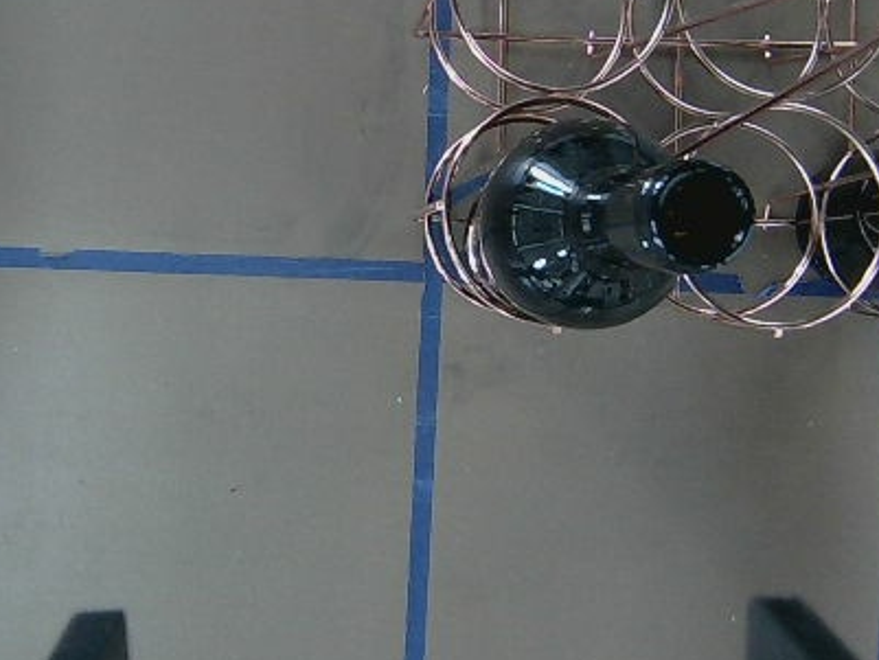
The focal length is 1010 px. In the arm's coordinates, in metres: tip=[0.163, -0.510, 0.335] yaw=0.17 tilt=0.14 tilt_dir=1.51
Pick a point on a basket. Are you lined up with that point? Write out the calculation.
Basket: pixel (700, 53)
Going straight down, the gripper lands at: (362, 399)
Offset right in the image ~ 0.166 m
Offset up in the image ~ 0.163 m
Image right, in the arm's axes = (cos(yaw), sin(yaw)) = (cos(0.17), sin(0.17)) = (0.986, 0.169)
Image up, in the arm's axes = (-sin(yaw), cos(yaw)) = (-0.169, 0.986)
Move = offset right * image right + offset up * image up = 0.166 * (0.986, 0.169) + 0.163 * (-0.169, 0.986) = (0.136, 0.189) m
New position = tip + move = (0.163, -0.510) + (0.136, 0.189) = (0.299, -0.321) m
Distance to move = sqrt(0.136**2 + 0.189**2) = 0.233 m
Lined up (within 0.02 m)? 0.233 >= 0.02, so no
